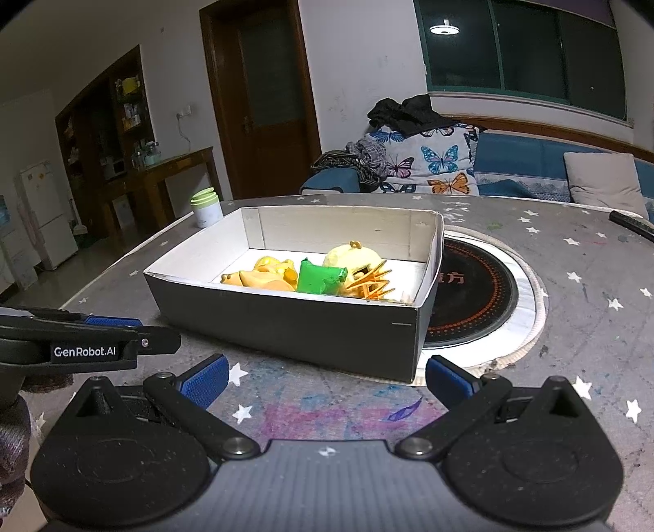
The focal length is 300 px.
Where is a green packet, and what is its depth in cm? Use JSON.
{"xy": [319, 278], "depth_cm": 25.6}
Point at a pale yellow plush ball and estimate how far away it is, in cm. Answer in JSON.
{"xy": [353, 257], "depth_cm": 27.7}
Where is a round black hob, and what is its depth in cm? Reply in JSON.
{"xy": [474, 295], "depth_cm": 30.1}
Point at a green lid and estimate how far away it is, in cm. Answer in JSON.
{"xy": [204, 196], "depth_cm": 58.9}
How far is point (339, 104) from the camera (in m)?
1.84
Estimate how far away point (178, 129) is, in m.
2.26
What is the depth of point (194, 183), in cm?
251.0
